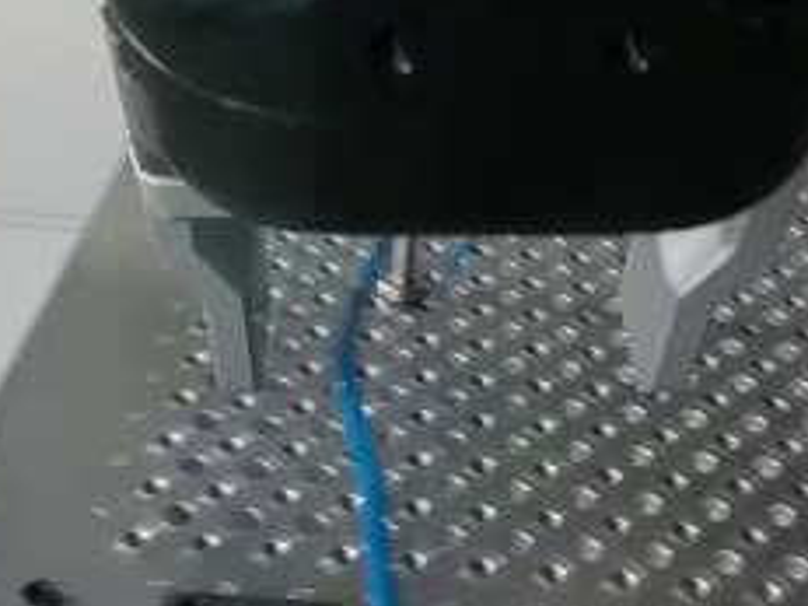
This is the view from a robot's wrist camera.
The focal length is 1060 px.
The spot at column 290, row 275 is 0.0 cm above the table.
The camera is 24.4 cm above the table.
